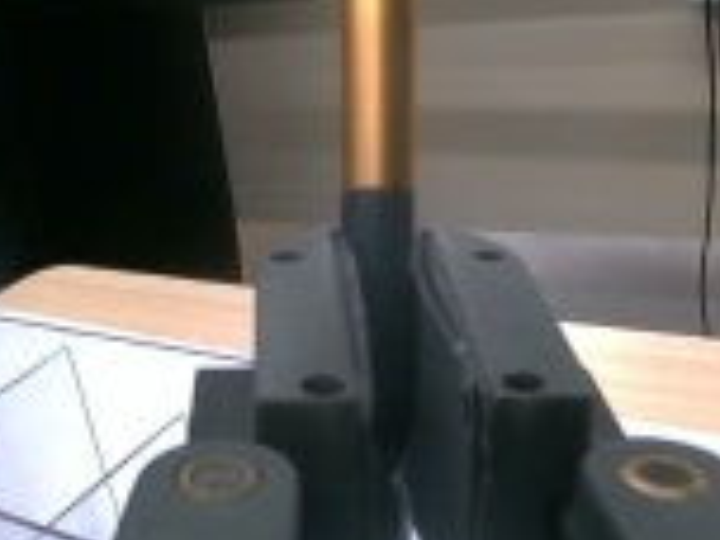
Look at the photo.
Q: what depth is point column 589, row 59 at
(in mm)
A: The camera is 1486 mm from point column 589, row 59.
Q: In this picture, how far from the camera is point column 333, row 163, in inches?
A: Close to 69.2 in.
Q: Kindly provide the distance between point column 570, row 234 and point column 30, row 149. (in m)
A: About 0.828 m apart.
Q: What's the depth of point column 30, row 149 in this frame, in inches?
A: I'd estimate 58.3 in.
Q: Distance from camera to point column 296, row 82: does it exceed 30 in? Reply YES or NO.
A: YES.
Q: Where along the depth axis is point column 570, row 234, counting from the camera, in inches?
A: Roughly 63.6 in from the viewpoint.
